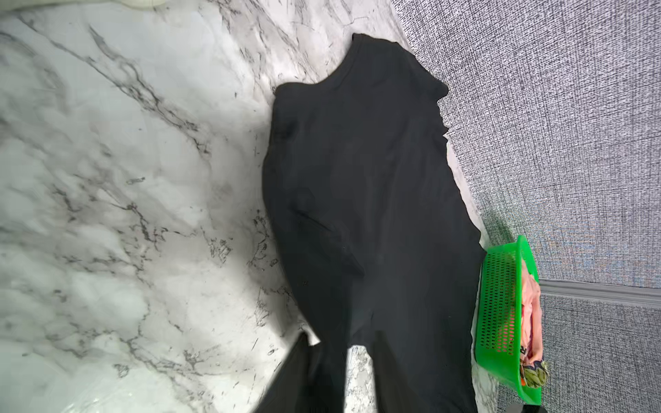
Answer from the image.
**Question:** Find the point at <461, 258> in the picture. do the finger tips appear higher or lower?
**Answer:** lower

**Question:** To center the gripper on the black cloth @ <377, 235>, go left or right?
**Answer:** right

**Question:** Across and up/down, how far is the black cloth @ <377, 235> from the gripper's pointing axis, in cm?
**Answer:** right by 5.5 / down by 8.4

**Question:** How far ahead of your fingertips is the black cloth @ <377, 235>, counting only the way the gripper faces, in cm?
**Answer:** 20.5

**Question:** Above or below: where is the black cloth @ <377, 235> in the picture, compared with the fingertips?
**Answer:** above

